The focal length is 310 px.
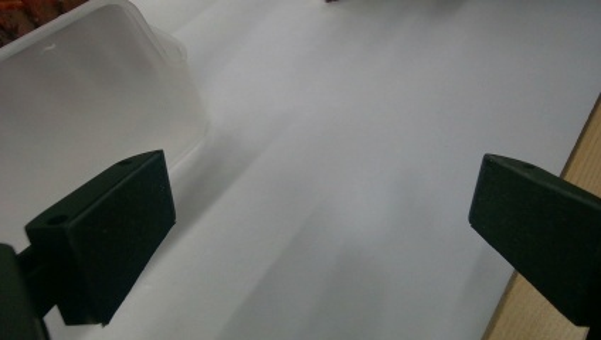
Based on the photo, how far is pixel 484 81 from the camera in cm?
18.1

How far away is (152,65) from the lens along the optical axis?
0.133m

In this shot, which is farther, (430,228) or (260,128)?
(260,128)

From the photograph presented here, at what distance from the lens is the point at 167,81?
0.473 ft

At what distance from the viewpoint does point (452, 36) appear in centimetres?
20.7

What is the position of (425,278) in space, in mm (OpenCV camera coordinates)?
(52, 45, 127)

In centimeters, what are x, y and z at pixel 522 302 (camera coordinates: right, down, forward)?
(8.4, 5.0, 11.5)

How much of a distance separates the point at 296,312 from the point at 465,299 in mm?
67

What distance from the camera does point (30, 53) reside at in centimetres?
9.7

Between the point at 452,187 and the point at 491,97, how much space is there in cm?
6.7

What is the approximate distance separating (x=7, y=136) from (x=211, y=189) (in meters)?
0.085

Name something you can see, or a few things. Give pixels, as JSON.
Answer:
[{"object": "clear tub", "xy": [87, 92]}]

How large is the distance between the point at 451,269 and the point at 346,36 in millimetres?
172

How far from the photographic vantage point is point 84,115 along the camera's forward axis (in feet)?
0.397

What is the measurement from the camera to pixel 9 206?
0.118 m

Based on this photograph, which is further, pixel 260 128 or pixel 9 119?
pixel 260 128

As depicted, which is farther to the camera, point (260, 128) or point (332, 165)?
point (260, 128)

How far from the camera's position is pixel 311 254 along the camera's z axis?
0.140 meters
